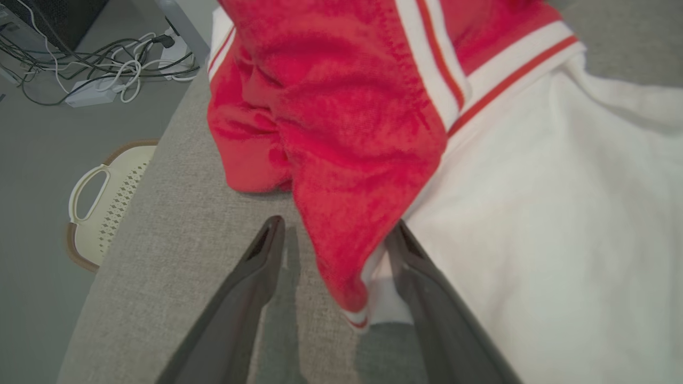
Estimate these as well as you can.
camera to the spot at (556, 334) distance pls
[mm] 74 millimetres, roughly.
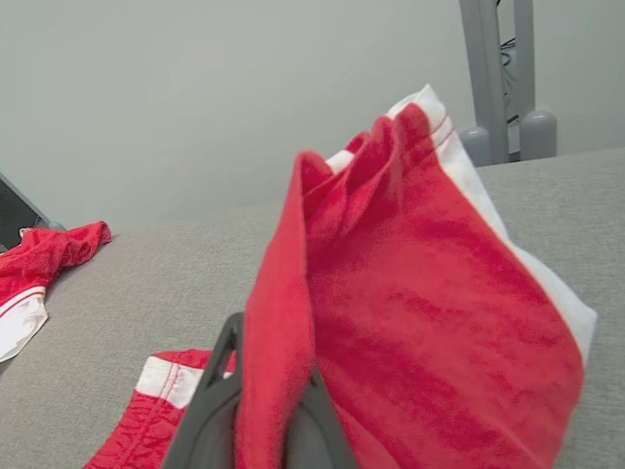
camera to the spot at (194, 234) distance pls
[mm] 405 millimetres, roughly.
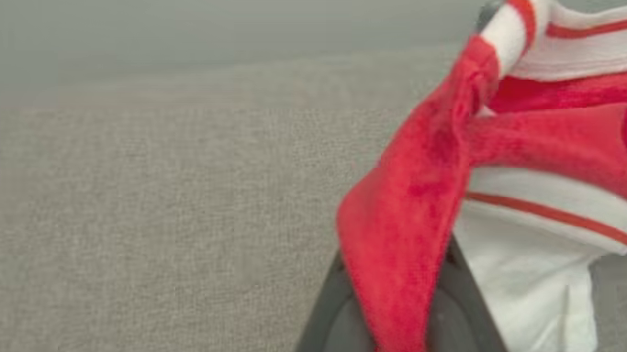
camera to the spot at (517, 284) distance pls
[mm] 144 millimetres, roughly.
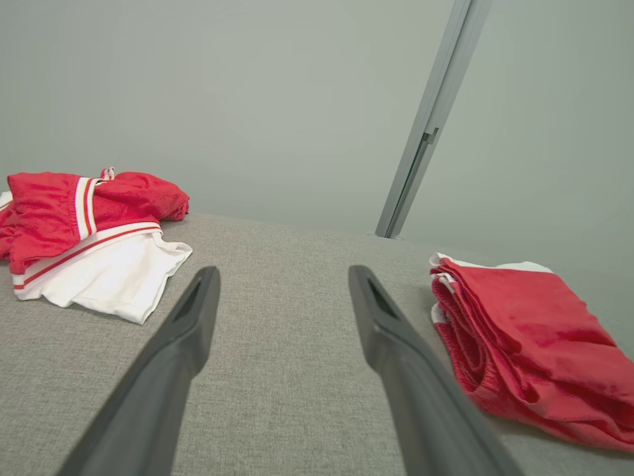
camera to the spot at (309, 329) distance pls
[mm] 266 millimetres, roughly.
